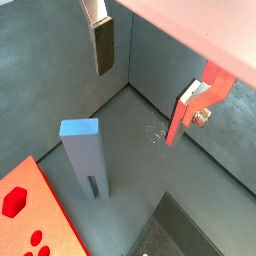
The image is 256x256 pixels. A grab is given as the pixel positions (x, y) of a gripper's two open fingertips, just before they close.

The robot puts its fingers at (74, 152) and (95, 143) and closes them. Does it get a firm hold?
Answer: No

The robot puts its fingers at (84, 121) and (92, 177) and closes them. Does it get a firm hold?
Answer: Yes

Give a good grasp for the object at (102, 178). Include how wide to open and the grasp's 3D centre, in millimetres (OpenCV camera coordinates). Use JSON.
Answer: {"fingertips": [[57, 162], [110, 134]], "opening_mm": 66, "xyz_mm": [-48, 17, 188]}

